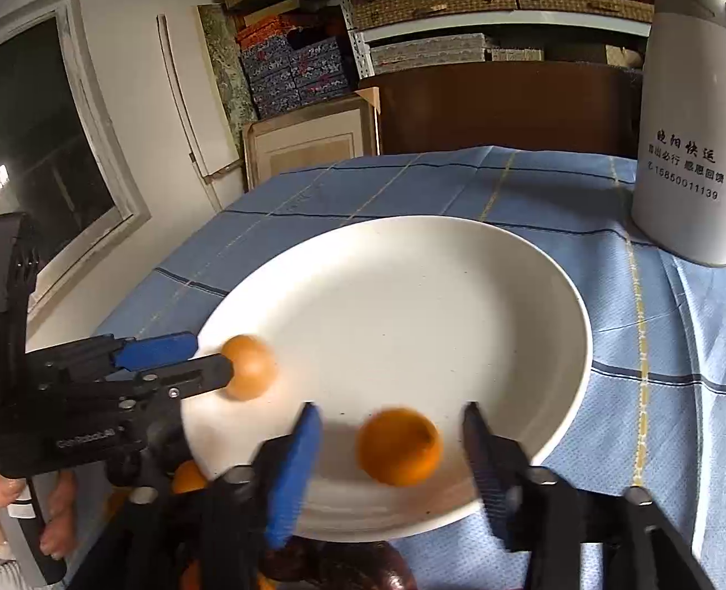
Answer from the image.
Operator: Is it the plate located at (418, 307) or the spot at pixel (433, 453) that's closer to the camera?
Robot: The spot at pixel (433, 453).
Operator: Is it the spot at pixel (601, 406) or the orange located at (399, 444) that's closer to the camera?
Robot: The orange located at (399, 444).
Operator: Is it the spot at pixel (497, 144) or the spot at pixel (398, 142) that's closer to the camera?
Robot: The spot at pixel (497, 144).
